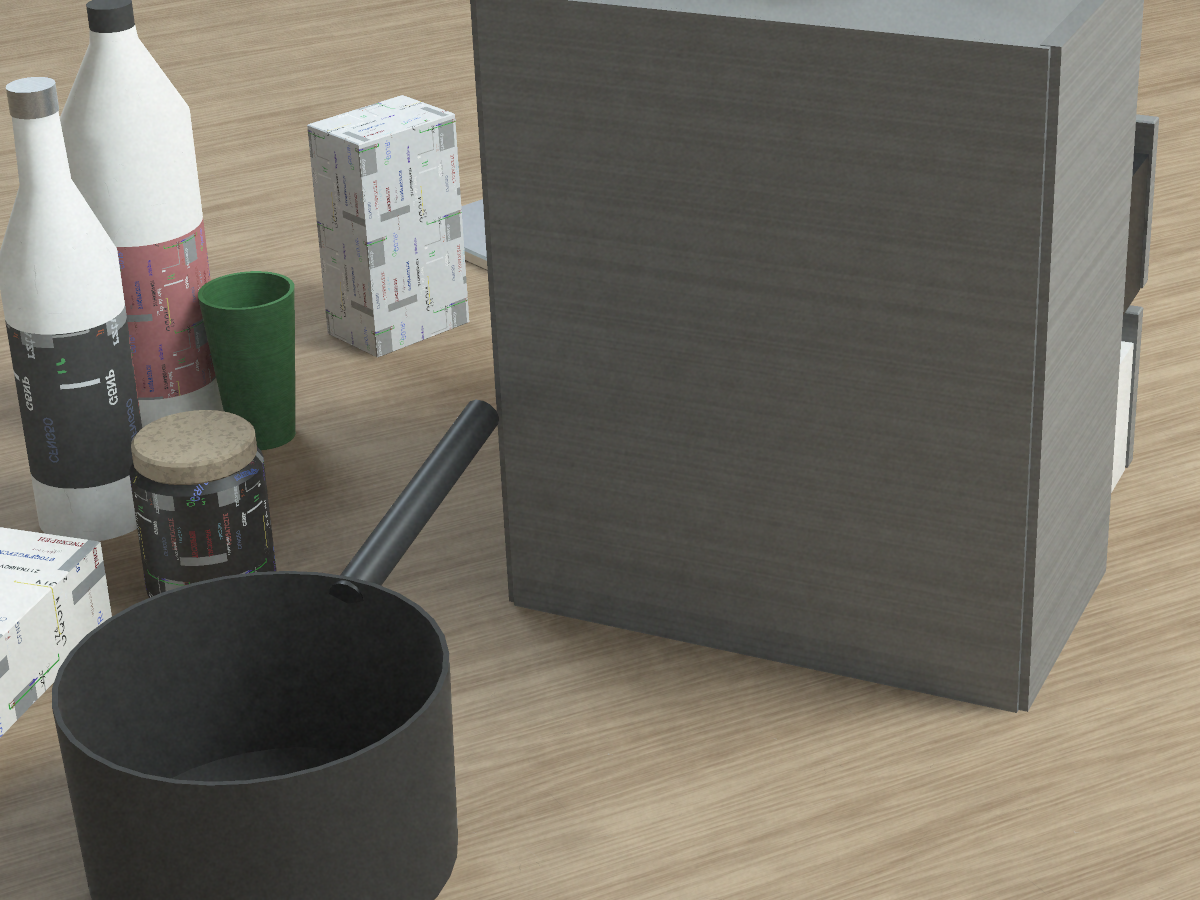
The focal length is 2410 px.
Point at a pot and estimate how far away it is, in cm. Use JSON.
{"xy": [270, 714], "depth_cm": 134.4}
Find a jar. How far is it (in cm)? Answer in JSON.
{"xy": [200, 499], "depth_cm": 144.8}
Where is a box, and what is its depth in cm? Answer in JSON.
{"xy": [389, 224], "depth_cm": 178.7}
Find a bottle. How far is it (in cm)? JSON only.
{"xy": [66, 334], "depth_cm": 151.6}
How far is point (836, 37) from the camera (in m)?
1.23
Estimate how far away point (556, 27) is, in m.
1.30
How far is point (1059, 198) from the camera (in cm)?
123.3
